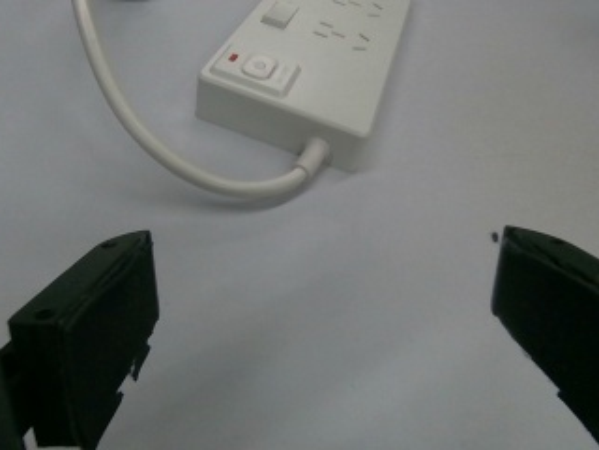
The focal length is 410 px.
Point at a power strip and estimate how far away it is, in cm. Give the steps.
Location: (292, 79)
Edges: (228, 39), (382, 87)
Size in the image = sqrt((382 - 228)^2 + (87 - 39)^2) = 161 px
Real size ≈ 8.3 cm
Depth = focal length * real size / size in the image = 410 * 8.3 / 161 = 21.1 cm
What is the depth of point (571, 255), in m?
0.08
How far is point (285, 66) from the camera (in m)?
0.20
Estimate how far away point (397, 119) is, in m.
0.24
